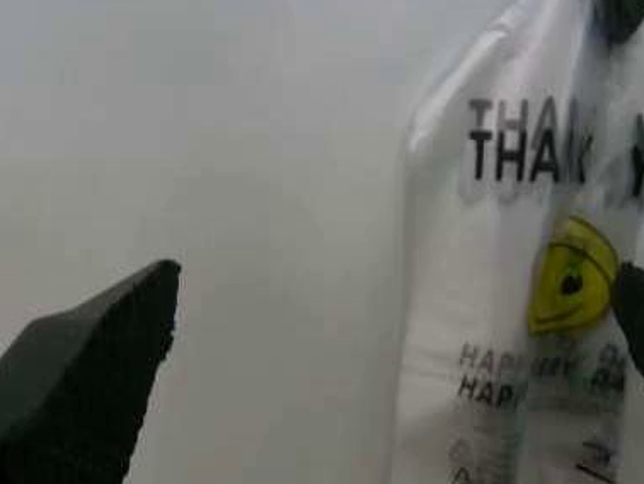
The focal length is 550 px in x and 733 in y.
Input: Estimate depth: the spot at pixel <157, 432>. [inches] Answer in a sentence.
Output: The estimated depth of the spot at pixel <157, 432> from the camera is 20.1 in.
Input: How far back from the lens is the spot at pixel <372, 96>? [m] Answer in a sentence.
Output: In this image, the depth of the spot at pixel <372, 96> is roughly 0.456 m.
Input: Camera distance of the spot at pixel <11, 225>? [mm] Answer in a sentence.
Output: From where the picture was taken, the spot at pixel <11, 225> is about 469 mm away.
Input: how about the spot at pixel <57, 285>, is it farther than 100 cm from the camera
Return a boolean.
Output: false
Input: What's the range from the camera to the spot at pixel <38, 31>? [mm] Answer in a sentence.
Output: The camera is separated from the spot at pixel <38, 31> by 439 mm.
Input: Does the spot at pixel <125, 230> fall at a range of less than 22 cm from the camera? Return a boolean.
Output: false
